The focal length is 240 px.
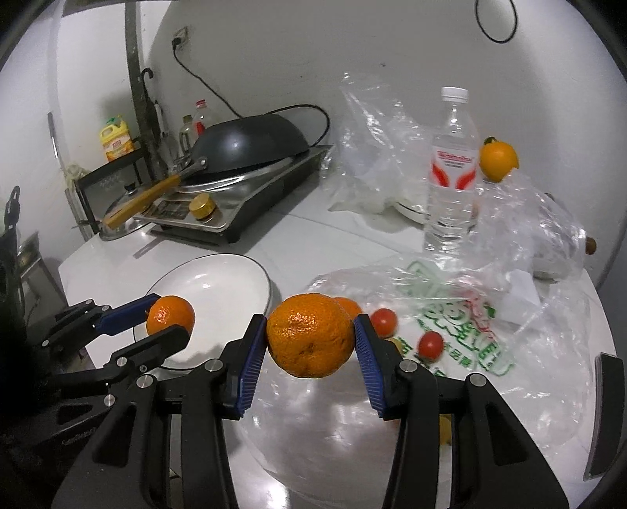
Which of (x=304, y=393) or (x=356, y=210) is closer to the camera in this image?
(x=304, y=393)

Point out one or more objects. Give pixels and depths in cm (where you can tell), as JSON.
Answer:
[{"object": "plate", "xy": [219, 290], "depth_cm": 29.3}, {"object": "plastic bag", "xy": [451, 332], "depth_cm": 20.9}, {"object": "water bottle", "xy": [451, 168]}]

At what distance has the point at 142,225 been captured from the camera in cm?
54.1

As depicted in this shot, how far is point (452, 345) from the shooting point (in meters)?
0.196

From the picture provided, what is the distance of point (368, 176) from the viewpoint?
30.5 centimetres

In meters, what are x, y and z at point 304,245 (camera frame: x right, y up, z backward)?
(-0.009, 0.016, -0.367)

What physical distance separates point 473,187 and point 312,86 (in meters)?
0.521

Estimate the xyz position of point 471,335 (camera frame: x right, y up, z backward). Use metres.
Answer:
(0.164, -0.081, -0.196)

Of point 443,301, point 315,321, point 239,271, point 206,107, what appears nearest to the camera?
point 315,321

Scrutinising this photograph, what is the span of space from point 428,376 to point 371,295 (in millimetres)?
178

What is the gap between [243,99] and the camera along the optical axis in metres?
0.637

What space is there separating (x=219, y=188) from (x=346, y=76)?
28.5 cm

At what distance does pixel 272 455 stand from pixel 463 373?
179 mm

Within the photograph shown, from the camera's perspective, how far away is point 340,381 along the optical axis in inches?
7.42

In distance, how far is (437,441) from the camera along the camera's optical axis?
4.1 cm

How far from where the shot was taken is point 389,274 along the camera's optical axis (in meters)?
0.240

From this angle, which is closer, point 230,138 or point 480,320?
point 480,320

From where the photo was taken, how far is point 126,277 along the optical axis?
0.355 m
